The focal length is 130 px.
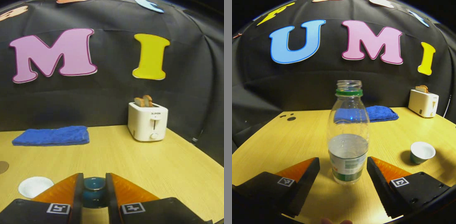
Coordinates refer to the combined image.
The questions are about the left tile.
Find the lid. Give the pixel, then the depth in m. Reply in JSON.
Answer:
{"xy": [94, 186], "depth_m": 0.105}

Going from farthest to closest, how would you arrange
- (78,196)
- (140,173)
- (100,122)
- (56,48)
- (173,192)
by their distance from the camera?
1. (100,122)
2. (56,48)
3. (140,173)
4. (173,192)
5. (78,196)

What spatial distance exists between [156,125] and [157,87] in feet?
0.733

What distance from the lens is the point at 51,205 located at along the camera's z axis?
50 millimetres

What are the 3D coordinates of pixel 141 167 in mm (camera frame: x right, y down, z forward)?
(86, 163, 302)

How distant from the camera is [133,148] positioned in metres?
0.405

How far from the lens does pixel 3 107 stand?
45.2 centimetres

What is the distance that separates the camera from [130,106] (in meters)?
0.524

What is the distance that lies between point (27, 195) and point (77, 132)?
36.9cm

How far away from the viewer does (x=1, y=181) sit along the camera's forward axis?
178mm

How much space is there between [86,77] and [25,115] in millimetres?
358

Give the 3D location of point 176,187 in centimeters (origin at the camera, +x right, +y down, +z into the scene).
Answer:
(16.5, 18.4, 20.6)

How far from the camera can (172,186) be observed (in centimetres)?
21.1

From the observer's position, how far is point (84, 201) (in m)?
0.089

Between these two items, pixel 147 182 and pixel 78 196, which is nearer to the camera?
pixel 78 196

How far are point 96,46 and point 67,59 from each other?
0.125 m

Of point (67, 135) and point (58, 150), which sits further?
point (67, 135)

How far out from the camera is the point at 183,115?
58.6 centimetres
